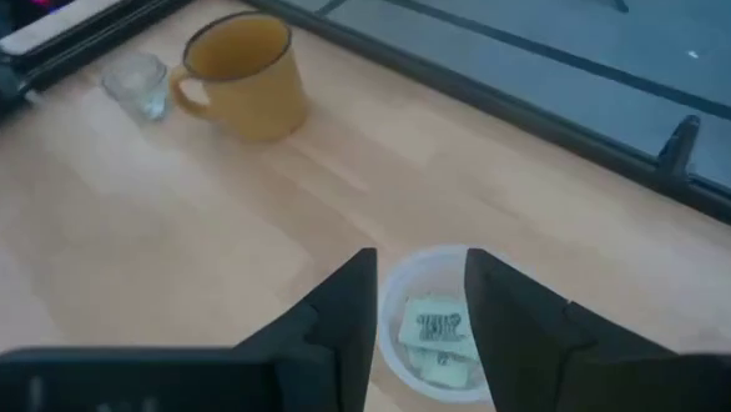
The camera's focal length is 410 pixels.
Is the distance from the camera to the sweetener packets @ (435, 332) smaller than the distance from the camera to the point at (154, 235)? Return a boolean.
True
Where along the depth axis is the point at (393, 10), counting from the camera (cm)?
Approximately 234.5 cm
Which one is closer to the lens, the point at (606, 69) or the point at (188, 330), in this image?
The point at (188, 330)
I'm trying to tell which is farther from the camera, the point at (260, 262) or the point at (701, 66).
The point at (701, 66)
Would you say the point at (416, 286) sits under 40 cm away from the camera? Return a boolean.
True
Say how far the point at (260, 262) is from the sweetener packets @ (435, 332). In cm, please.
Approximately 17.3 cm
